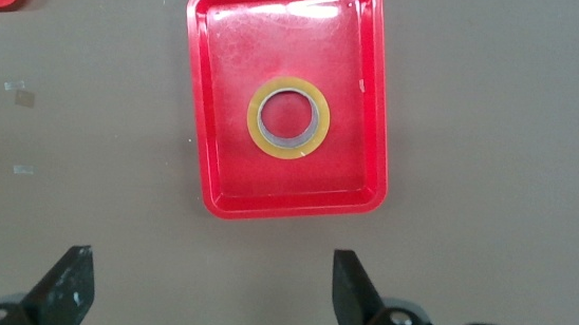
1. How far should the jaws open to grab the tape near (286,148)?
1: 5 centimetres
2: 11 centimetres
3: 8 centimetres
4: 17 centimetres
2
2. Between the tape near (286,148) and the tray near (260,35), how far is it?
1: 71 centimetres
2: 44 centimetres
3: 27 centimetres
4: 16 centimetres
4
